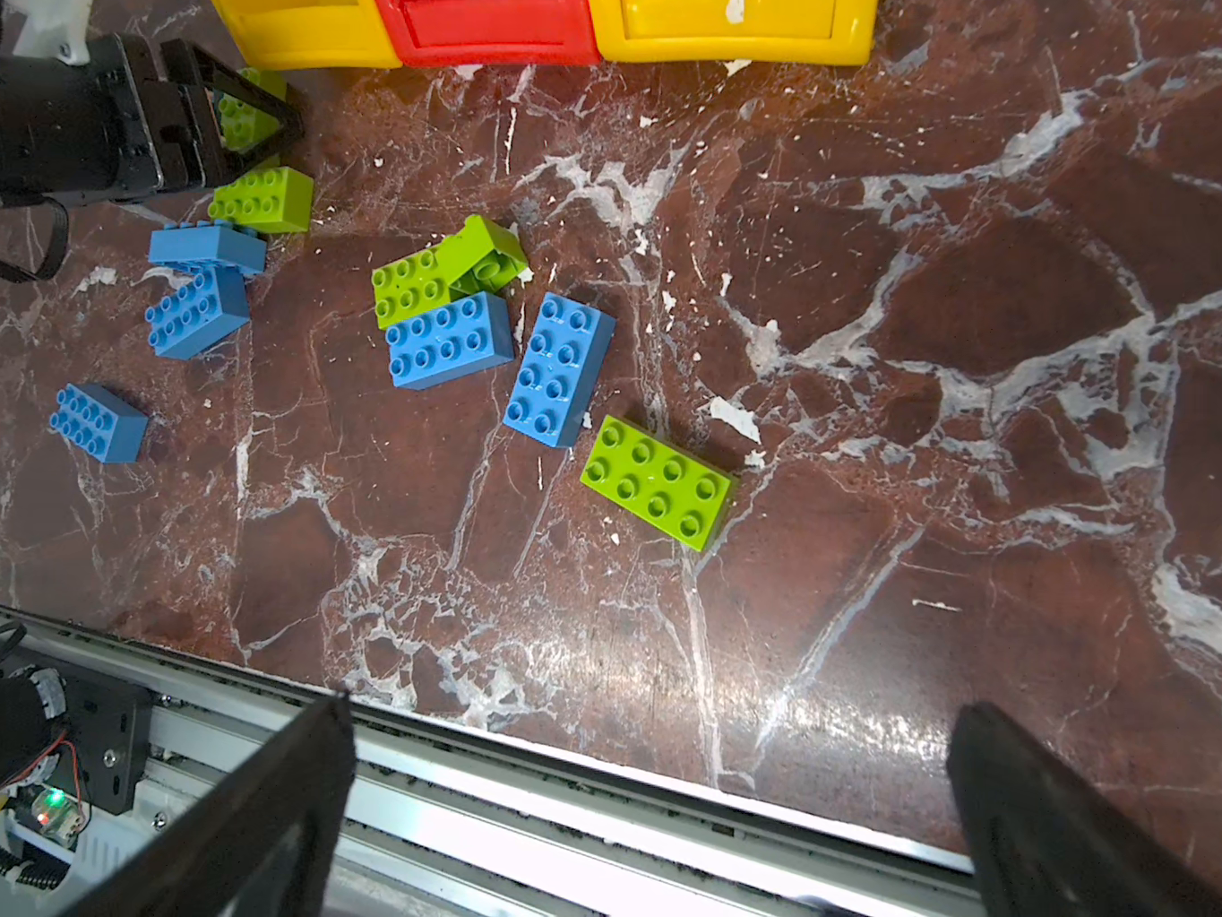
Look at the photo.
Operator: How long is the green brick seen at (639, 471), as best you can tell? Tell me briefly.
Robot: It measures roughly 6.3 centimetres.
Operator: What's the grasp width for the green brick seen at (639, 471)? Tell me briefly.
Robot: About 3.2 centimetres, judging by the image.
Operator: Find the distance between the adjoining yellow bin seen at (668, 14) and the camera. Tell me briefly.
Robot: I'd estimate 25.9 centimetres.
Operator: What's the z-distance of the blue brick seen at (572, 328) from the camera? Tell me briefly.
Robot: 28.2 centimetres.
